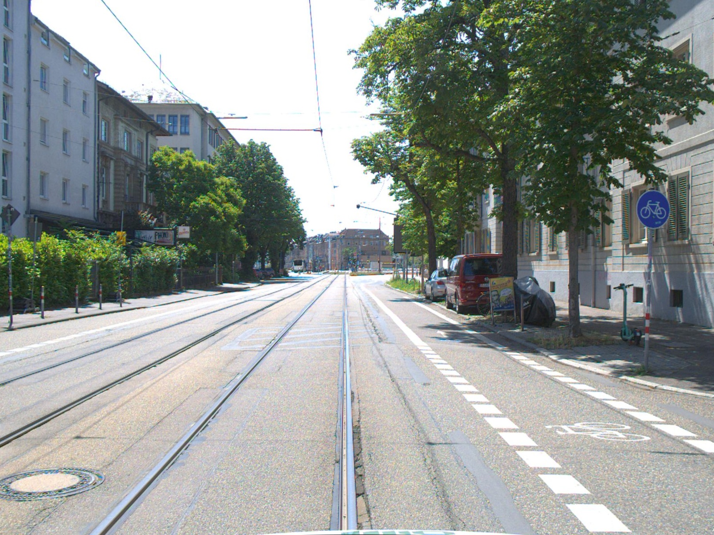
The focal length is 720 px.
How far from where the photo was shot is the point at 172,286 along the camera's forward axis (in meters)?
44.7

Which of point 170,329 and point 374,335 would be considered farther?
point 170,329

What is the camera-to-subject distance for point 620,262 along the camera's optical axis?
2348cm

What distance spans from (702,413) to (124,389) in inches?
271

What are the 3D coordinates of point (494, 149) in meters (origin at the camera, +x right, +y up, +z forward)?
(4.13, 3.38, 21.55)

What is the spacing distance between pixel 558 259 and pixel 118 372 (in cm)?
2409

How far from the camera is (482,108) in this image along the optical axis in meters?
20.0

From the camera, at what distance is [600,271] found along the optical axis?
2600cm

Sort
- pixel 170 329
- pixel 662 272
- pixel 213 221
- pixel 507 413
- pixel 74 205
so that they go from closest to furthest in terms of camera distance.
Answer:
pixel 507 413
pixel 170 329
pixel 662 272
pixel 74 205
pixel 213 221

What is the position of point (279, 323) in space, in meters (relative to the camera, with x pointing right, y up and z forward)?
(-2.19, -1.49, 20.31)

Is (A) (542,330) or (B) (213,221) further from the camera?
(B) (213,221)

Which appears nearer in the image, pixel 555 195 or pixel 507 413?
pixel 507 413

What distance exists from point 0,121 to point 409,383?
32091mm

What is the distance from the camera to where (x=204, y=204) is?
5325cm

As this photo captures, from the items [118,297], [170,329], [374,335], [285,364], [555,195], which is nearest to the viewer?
[285,364]

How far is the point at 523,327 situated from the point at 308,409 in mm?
11696

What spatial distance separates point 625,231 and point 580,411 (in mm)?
16474

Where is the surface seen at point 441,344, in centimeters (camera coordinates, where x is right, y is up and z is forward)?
(181, -159, 1545)

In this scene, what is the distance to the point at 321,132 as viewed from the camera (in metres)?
22.1

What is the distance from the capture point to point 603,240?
25626mm

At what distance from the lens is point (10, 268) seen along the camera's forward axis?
23.4 m

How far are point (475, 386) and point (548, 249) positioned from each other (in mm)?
24407

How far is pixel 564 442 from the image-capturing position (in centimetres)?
649
